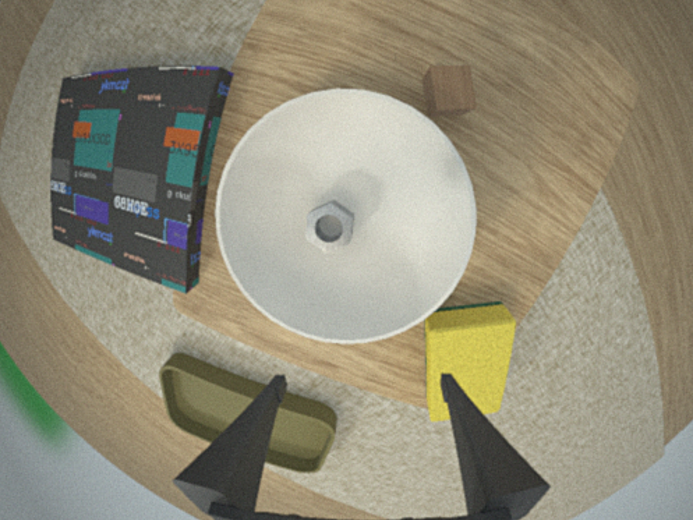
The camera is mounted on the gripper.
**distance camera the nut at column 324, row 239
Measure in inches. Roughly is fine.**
about 9 inches

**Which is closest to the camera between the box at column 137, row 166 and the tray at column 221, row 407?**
the box

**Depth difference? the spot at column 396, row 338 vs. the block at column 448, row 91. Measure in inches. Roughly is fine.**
about 4 inches

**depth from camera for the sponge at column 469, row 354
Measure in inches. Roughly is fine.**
about 8 inches

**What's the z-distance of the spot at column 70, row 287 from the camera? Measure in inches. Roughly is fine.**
about 11 inches

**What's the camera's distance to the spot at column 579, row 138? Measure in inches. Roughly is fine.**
about 7 inches

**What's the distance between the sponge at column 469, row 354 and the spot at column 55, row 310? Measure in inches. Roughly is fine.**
about 105 inches

